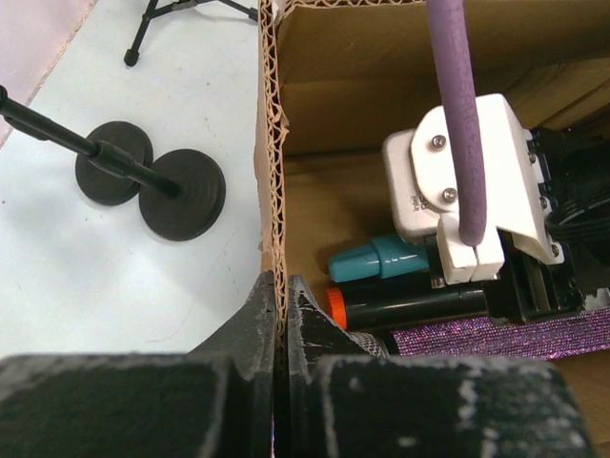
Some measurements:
Distance from camera to the point at [141, 34]: does it exceed 0.2 m?
Answer: yes
Distance from camera to the point at [551, 59]: does it exceed 0.34 m?
Answer: no
Distance from camera to the point at [137, 262]: does it exceed 0.2 m?
Answer: yes
Distance from camera to the point at [12, 335]: does it exceed 0.3 m?
Answer: yes
